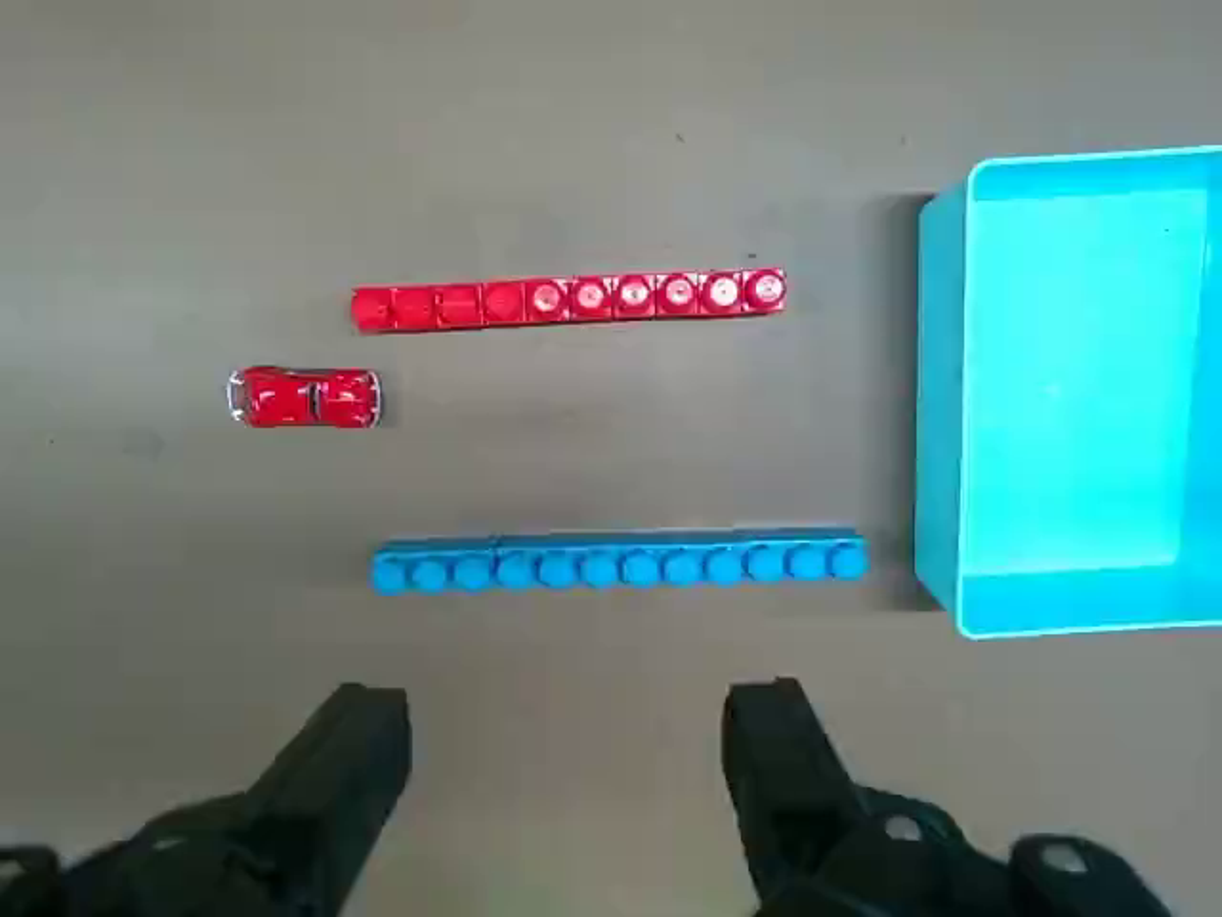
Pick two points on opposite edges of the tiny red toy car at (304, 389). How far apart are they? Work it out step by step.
True size ~ 4.2 cm
Edge pixels: (304, 424), (305, 368)
Size in pixels = sqrt((305 - 304)**2 + (424 - 368)**2) = 56 px
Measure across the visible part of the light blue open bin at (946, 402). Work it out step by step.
True size ~ 32.8 cm
Edge pixels: (1067, 155), (1067, 633)
Size in pixels = 633 - 155 = 478 px
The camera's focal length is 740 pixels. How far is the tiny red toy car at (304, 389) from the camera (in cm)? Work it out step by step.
Depth = focal length * true size / size in pixels = 740 * 4.2 / 56 = 55.5 cm
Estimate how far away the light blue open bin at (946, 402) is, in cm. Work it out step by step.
Depth = focal length * true size / size in pixels = 740 * 32.8 / 478 = 50.8 cm
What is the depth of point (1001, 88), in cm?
54.6
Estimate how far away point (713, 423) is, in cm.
58.7
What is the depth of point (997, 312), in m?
0.57
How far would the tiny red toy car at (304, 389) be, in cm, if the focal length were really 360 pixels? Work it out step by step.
Depth = focal length * true size / size in pixels = 360 * 4.2 / 56 = 27.0 cm
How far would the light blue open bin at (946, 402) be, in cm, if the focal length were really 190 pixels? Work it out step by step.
Depth = focal length * true size / size in pixels = 190 * 32.8 / 478 = 13.0 cm
